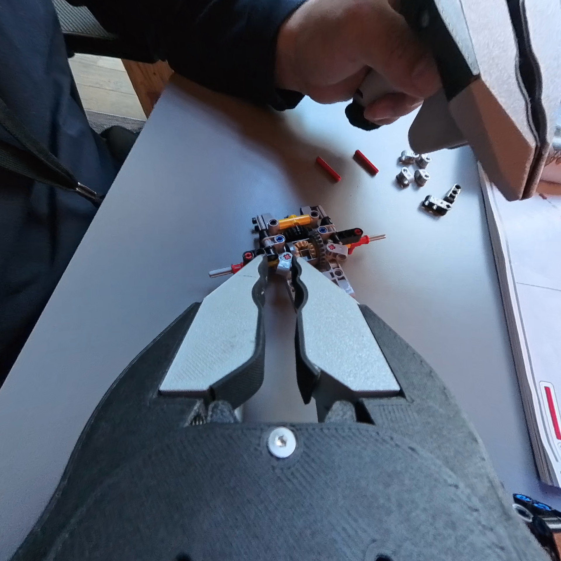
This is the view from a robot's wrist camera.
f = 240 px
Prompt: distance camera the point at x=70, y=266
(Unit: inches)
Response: That's 6.5 inches.

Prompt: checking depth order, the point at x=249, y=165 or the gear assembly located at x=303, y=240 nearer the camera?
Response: Pretty sure it's the gear assembly located at x=303, y=240.

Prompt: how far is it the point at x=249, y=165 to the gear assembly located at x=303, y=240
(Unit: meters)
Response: Roughly 0.102 meters.

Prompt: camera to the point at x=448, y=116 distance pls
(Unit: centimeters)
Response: The depth is 13.5 centimeters.

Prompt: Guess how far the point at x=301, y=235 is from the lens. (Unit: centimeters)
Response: Approximately 16.9 centimeters.

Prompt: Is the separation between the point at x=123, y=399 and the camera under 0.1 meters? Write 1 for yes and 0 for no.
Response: 1

